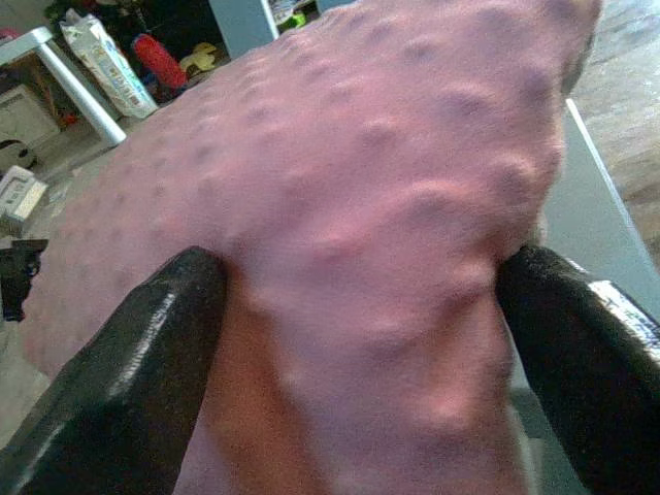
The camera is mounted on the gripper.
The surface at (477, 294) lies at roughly 3.2 inches from the camera.
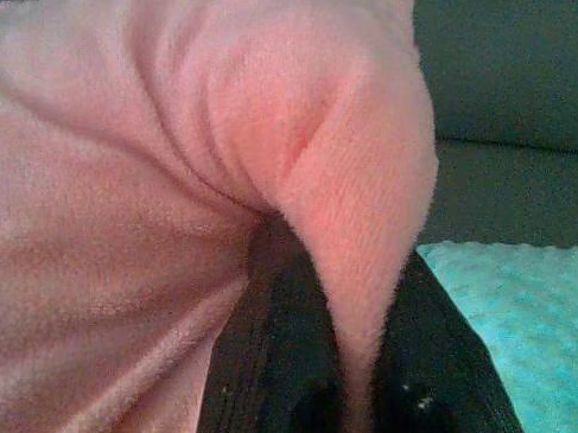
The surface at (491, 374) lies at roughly 2.4 inches from the camera.
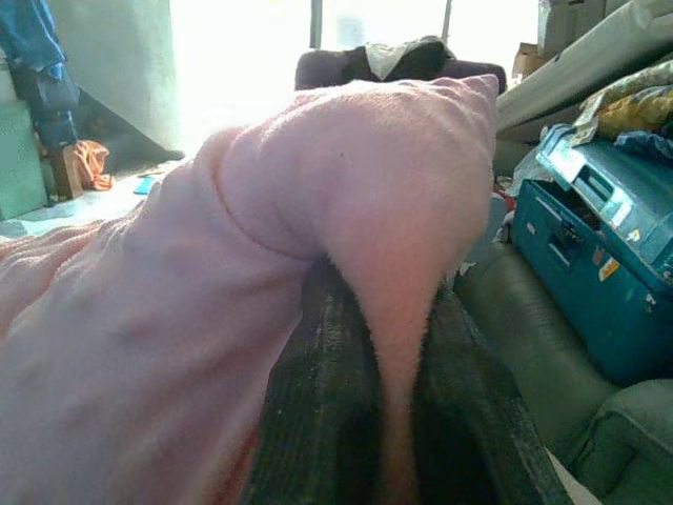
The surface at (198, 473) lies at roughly 3.2 inches from the camera.
